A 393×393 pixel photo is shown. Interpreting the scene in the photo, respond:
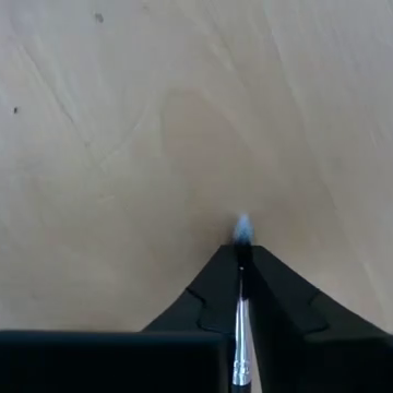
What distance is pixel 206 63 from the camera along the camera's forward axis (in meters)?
0.08

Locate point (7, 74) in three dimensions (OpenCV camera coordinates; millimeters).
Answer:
(-42, -27, 80)

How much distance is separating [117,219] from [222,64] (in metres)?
0.04

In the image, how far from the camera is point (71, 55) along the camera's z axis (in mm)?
80

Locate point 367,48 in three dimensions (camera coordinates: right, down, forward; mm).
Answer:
(40, -34, 81)

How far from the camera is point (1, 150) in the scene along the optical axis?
85 millimetres

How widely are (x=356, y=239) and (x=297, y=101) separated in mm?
40

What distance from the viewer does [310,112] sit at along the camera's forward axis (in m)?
0.08

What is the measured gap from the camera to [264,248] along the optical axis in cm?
9.5

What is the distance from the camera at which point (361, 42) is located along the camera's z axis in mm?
81

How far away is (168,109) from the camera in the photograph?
83 millimetres

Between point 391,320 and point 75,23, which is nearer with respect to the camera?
point 75,23

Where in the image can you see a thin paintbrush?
[239, 327]

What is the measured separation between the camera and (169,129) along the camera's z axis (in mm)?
85

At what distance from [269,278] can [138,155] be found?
4.2 centimetres

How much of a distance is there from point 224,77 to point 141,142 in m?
0.03
